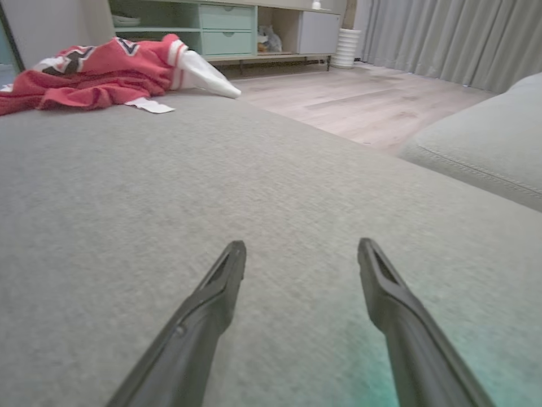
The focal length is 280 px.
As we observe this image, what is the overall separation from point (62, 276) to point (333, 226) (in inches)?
5.06

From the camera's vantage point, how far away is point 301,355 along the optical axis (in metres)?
0.091

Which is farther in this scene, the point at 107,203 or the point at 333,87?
the point at 333,87

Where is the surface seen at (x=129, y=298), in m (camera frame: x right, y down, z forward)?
(-0.057, 0.038, 0.113)

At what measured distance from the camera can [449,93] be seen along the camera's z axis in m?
2.434

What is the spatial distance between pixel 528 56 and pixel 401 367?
365.2 centimetres

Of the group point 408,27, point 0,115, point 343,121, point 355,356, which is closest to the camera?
point 355,356

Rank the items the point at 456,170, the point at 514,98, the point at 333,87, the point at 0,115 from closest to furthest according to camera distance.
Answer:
1. the point at 0,115
2. the point at 456,170
3. the point at 514,98
4. the point at 333,87

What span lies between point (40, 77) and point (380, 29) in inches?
154.41

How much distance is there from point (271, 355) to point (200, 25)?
2228mm

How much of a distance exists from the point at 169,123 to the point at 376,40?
392.9cm

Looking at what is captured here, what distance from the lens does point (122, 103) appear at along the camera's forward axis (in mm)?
347

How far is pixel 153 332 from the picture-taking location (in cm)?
10.0

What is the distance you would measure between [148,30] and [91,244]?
6.787 feet

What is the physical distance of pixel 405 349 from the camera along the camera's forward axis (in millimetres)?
61

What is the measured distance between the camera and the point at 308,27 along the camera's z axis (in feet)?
8.131

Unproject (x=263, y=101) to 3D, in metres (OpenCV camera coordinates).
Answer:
(-0.040, -0.644, 1.832)

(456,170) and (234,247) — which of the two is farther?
(456,170)

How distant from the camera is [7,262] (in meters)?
0.133

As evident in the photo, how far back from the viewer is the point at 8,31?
1.641 metres

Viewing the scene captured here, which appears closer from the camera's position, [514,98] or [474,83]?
[514,98]

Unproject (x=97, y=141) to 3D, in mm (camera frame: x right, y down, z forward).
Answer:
(-143, -51, 247)

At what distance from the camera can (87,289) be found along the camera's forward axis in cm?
11.8
